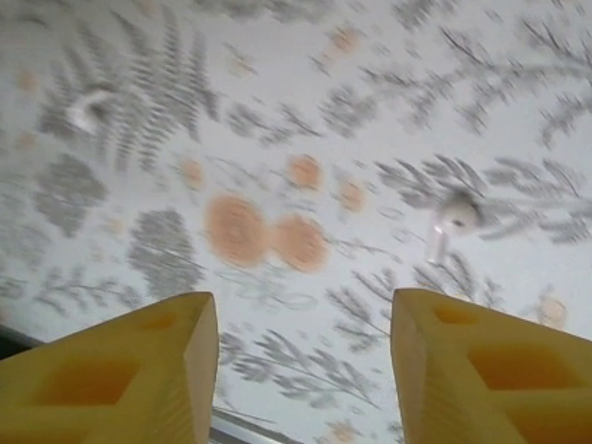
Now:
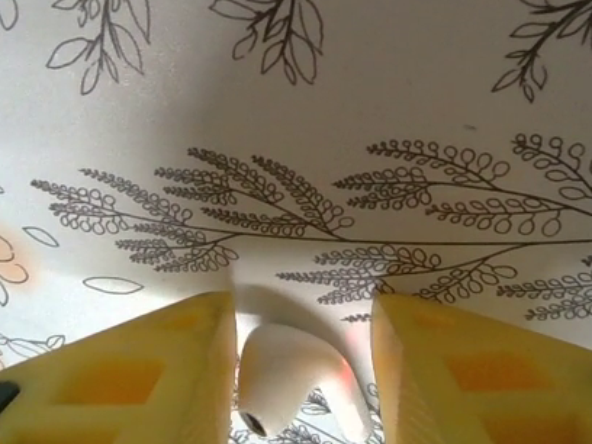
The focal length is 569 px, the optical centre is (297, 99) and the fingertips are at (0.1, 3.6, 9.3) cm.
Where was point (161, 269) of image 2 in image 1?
[413, 207]
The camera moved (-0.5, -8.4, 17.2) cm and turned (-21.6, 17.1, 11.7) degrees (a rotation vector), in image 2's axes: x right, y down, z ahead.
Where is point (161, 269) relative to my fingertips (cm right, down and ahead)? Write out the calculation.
Match in image 1: (413, 207)
Lens distortion: small
Corrected for the turn = (413, 207) rotated by (21.6, -17.1, -11.7) degrees = (238, -18)
Parallax in y = -18 - 269 = -287 px
Pixels from centre = -18 - 99 = -117 px
Depth = (focal length × move down - pixels from centre × move ahead) / parallax = (569 × (-8.4) - (-117) × 17.2) / (-287) = (-4779.6 - (-2012.4)) / (-287) = -2767.2 / (-287) = 9.6 cm
Right of the camera = (x - centre x) × depth / focal length = (161 - 297) × 9.6 / 569 = -2.3 cm
Down from the camera = (y - centre y) × depth / focal length = (269 - 99) × 9.6 / 569 = 2.9 cm
Offset = (right, down, depth) - fingertips = (-2.3, 2.9, 9.6) - (0.1, 3.6, 9.3) = (-2.4, -0.7, 0.3) cm
Would closing now pinch that exact spot? maybe
